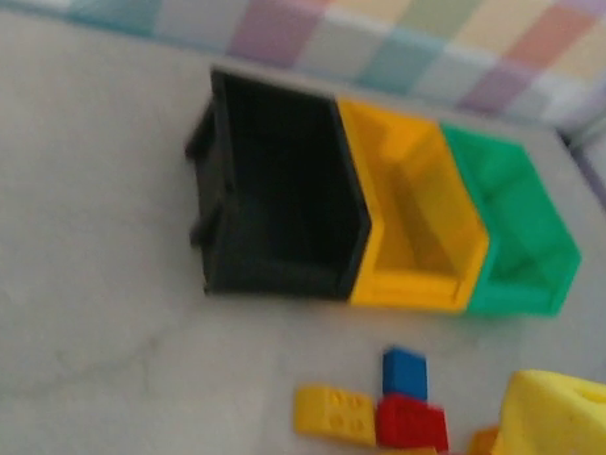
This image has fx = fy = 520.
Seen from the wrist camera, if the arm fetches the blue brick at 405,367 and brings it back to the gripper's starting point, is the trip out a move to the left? no
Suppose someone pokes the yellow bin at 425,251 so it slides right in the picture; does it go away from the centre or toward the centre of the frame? away from the centre
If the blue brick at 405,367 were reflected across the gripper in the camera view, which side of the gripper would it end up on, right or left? left
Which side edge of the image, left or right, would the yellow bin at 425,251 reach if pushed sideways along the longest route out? left
